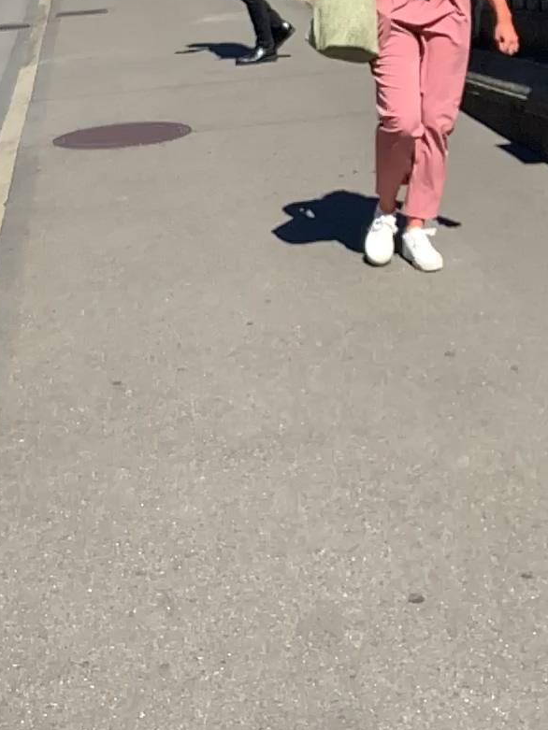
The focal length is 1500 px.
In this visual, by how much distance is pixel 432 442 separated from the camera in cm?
359

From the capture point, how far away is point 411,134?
489 centimetres

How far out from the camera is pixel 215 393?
4.02 m

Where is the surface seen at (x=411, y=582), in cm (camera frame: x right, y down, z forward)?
(26, 41, 294)

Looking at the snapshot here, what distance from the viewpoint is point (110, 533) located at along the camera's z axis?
10.7ft

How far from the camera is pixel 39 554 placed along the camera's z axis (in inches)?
126

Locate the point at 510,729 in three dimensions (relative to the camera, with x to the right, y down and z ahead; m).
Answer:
(0.37, 0.57, 2.45)

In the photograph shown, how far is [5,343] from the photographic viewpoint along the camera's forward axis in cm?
451

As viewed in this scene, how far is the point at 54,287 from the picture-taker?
499 cm

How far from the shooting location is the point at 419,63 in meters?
4.79

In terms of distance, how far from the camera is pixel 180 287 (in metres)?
4.93
